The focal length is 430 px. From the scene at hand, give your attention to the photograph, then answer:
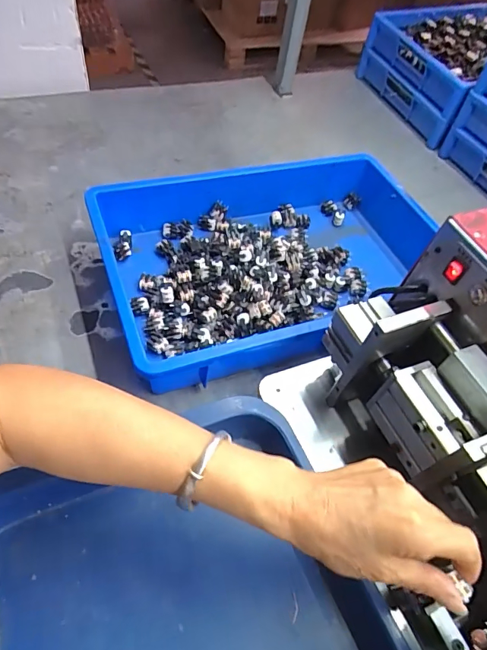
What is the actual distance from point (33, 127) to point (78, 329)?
0.462m

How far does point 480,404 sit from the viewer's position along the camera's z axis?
329mm

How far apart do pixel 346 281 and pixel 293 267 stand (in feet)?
0.245

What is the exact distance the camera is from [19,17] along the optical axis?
0.791m

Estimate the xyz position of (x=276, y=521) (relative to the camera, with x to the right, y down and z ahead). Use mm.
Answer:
(21, 122, 261)

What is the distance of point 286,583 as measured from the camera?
1.122ft

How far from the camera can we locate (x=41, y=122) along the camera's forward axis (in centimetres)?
77.7

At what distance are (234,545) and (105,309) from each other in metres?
0.317

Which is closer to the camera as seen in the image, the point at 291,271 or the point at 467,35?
the point at 291,271

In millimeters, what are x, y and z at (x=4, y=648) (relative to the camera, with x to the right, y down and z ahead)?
(-172, 233, 289)

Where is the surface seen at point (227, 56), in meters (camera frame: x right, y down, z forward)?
(-0.088, -1.392, 2.308)

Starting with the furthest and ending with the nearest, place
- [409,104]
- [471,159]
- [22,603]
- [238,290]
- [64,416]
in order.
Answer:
1. [409,104]
2. [471,159]
3. [238,290]
4. [22,603]
5. [64,416]

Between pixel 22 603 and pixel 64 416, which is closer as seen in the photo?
pixel 64 416

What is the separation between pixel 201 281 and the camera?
21.04 inches

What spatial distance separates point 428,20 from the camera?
2.771 ft

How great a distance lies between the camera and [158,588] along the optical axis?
0.327 m

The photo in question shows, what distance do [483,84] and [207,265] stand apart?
54.1 centimetres

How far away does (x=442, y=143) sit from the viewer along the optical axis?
80.8 centimetres

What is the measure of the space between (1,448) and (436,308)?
333mm

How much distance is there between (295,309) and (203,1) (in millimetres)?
2548

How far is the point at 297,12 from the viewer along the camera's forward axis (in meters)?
0.761

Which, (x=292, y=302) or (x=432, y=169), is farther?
(x=432, y=169)

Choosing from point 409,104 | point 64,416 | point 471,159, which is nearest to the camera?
point 64,416
